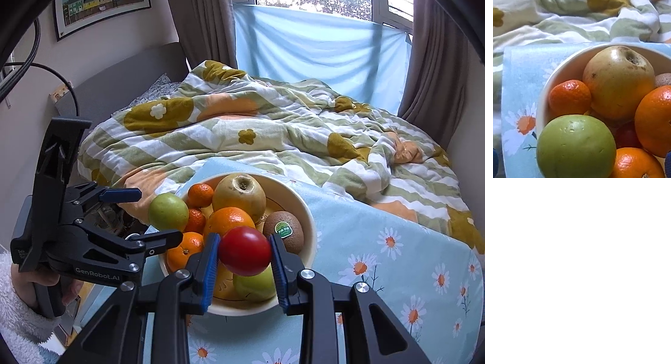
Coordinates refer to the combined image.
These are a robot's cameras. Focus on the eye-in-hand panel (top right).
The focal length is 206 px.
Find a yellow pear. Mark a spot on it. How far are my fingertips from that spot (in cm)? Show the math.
Where the fingertips would meet: at (581, 145), depth ≈ 13.1 cm
Yellow pear: at (617, 84), depth ≈ 16.9 cm
Forward = object depth − fingertip depth = 16.9 − 13.1 = 3.8 cm
Right of the fingertips ≈ 3.0 cm
Down from the fingertips ≈ -4.1 cm
Distance = √(forward² + right² + down²) = √(3.8² + 3.0² + (-4.1)²) = 6.3 cm
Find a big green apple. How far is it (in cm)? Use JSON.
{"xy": [576, 150], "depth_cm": 11.0}
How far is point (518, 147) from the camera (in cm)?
18.5
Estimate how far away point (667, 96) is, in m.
0.146
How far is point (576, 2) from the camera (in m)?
0.602
